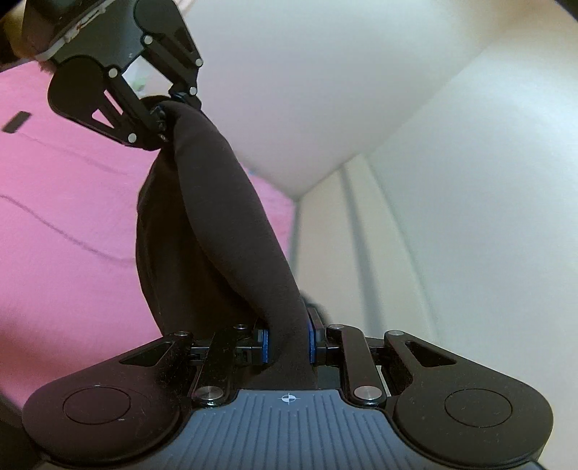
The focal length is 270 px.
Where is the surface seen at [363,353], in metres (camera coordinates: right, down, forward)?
(0.023, 0.032, 0.079)

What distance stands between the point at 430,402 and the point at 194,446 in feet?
0.174

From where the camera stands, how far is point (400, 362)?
74 millimetres

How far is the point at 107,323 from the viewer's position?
506 millimetres

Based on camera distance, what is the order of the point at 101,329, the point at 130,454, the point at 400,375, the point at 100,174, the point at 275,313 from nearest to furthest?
the point at 130,454 < the point at 400,375 < the point at 275,313 < the point at 101,329 < the point at 100,174

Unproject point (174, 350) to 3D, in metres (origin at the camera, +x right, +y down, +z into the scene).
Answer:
(-0.038, 0.032, 0.077)

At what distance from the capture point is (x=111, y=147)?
0.809 metres

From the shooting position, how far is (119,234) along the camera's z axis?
0.663 meters

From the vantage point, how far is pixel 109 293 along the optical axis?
55.3 centimetres

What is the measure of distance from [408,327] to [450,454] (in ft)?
2.436

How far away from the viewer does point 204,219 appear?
0.119 metres

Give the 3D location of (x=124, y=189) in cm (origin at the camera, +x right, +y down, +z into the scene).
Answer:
(-55.9, -20.9, 76.2)

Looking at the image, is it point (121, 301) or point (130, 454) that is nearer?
point (130, 454)

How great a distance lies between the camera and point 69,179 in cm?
61.6

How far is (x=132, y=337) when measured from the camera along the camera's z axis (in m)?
0.535

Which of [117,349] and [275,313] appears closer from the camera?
[275,313]

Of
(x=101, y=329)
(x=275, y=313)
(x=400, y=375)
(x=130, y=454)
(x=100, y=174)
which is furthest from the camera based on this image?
(x=100, y=174)

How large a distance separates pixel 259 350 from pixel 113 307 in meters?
0.623

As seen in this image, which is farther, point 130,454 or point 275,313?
point 275,313

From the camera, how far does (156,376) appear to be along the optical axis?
6.0 centimetres

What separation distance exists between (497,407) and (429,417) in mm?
20
